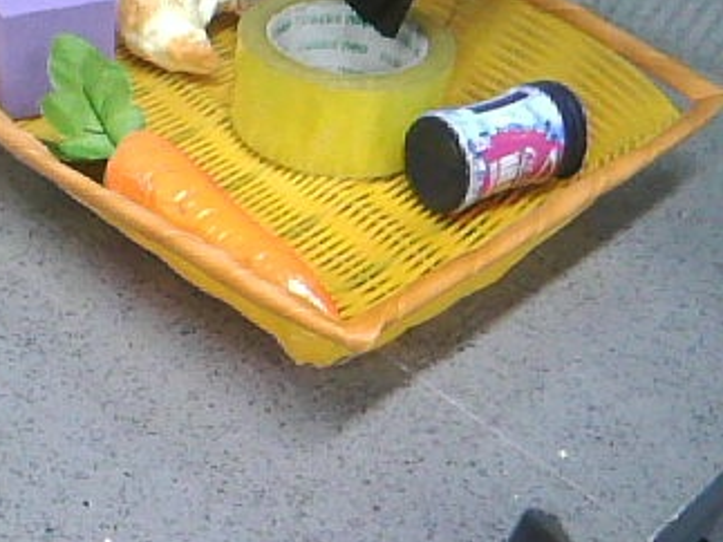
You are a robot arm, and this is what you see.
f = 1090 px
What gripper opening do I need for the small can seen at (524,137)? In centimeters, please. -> about 4.1 centimeters
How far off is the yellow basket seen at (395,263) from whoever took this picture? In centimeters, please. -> about 50.3 centimeters
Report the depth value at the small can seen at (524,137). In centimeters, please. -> about 51.2 centimeters
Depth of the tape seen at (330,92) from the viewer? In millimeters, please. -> about 518 millimeters
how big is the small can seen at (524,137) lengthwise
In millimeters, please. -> about 88 millimeters
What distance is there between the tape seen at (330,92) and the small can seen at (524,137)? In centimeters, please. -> about 9.3 centimeters
